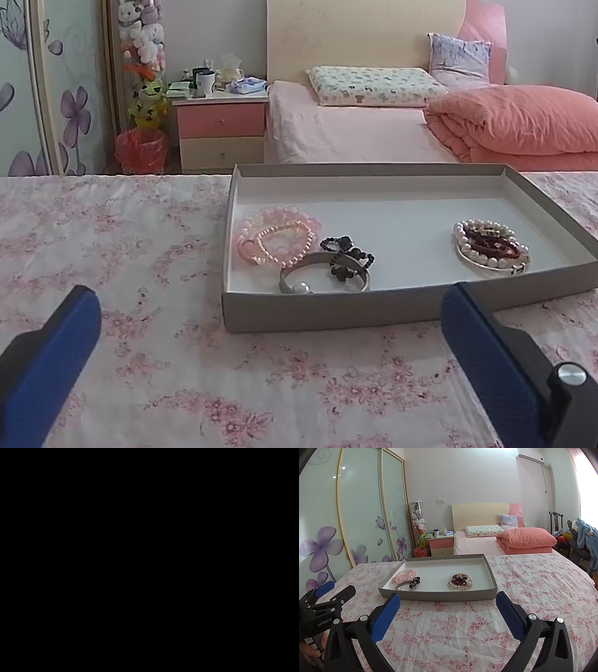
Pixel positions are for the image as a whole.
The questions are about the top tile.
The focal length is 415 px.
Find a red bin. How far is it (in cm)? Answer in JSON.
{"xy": [140, 150], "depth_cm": 191.2}
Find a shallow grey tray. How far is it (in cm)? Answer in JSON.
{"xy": [408, 309], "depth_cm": 25.7}
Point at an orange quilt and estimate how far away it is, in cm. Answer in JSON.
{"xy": [523, 130], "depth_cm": 113.7}
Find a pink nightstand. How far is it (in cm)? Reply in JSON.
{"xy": [221, 130], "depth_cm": 203.0}
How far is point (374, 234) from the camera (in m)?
0.370
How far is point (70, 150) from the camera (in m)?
1.646
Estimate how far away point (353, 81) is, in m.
1.911
